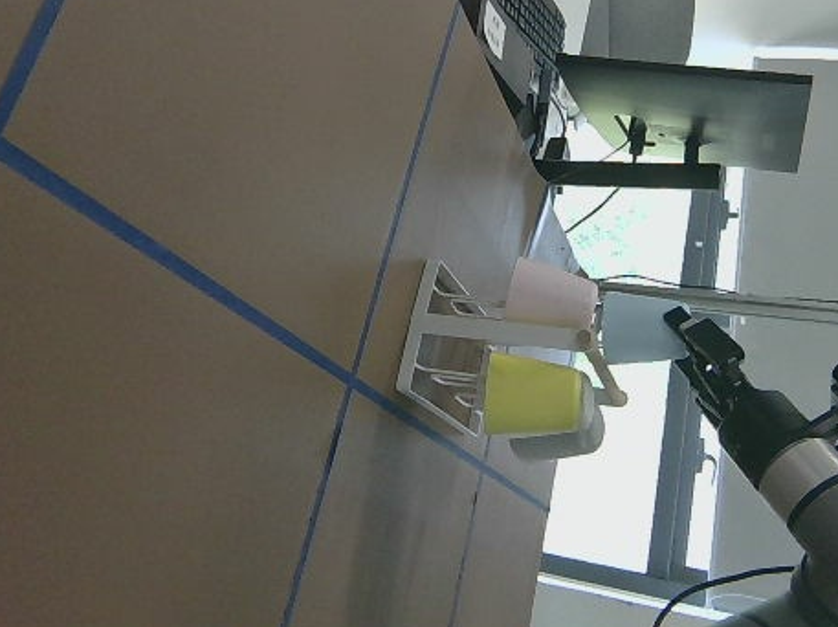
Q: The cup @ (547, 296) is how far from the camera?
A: roughly 80.8 cm
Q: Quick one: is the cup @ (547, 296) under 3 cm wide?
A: nope
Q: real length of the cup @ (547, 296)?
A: roughly 8.4 cm
